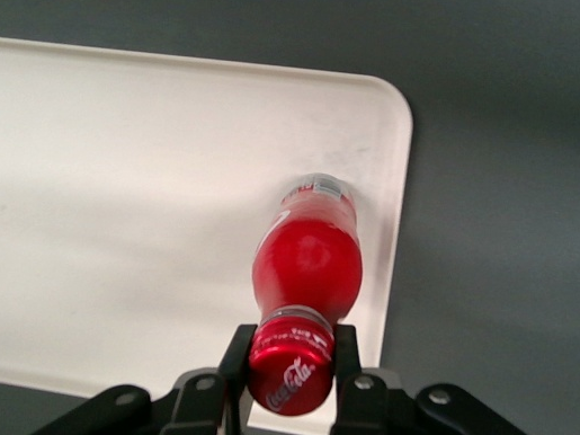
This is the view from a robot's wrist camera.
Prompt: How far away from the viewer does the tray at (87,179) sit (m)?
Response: Roughly 0.332 metres.

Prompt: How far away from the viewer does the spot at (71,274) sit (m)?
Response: Roughly 0.342 metres.

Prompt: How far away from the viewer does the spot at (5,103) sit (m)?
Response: Roughly 0.335 metres.

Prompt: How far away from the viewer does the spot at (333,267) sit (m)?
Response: Roughly 0.174 metres.

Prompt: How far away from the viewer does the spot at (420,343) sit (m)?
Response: Roughly 0.316 metres.

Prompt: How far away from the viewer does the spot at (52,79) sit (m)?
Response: Roughly 0.328 metres.

